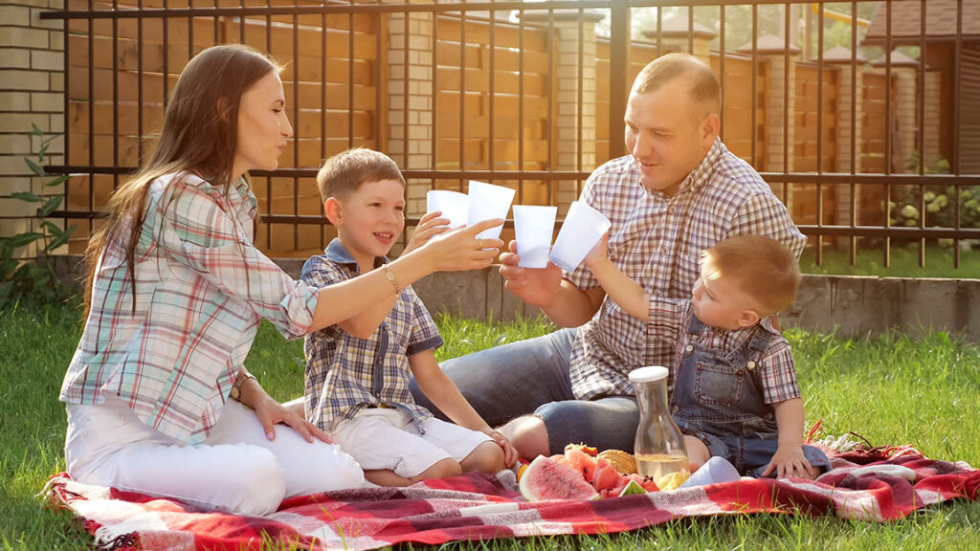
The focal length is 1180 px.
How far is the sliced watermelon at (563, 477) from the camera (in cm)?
328.3
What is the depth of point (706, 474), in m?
3.23
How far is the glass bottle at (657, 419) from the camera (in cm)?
337.1
